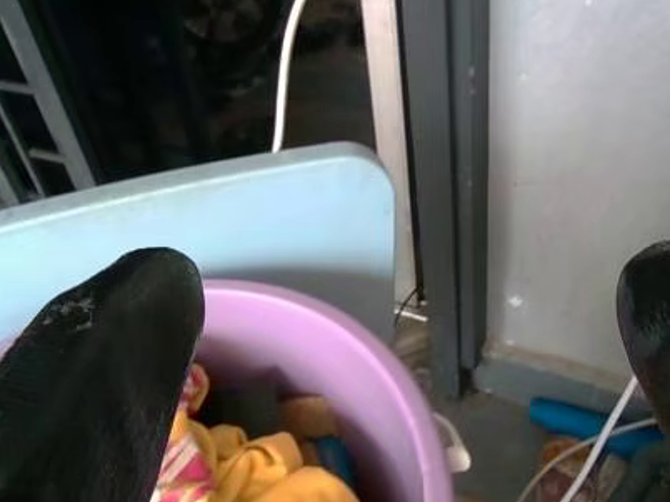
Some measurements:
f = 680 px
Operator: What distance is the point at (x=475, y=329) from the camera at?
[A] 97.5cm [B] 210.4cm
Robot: [A] 97.5cm
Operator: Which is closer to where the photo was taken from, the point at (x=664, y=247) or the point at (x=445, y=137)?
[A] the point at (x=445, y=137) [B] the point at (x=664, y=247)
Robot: [B] the point at (x=664, y=247)
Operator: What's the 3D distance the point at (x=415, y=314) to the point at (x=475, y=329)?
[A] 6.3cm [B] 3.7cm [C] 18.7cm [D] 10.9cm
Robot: [D] 10.9cm
